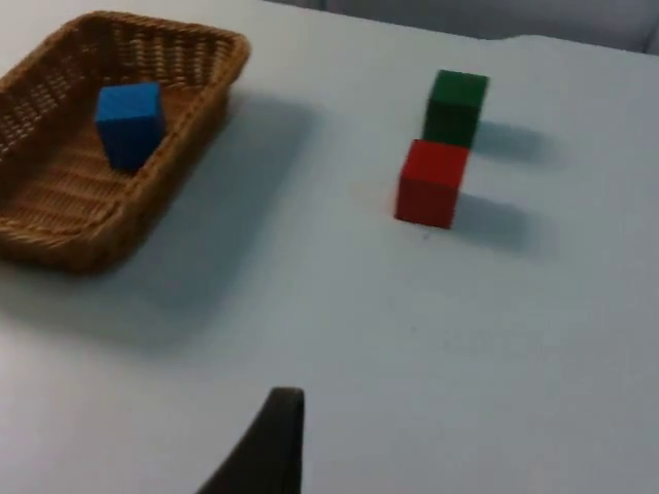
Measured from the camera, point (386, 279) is 20 in away.
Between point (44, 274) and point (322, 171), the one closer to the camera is point (44, 274).
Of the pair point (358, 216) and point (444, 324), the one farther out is point (358, 216).
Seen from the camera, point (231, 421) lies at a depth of 16 in.
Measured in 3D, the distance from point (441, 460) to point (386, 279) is 6 in.
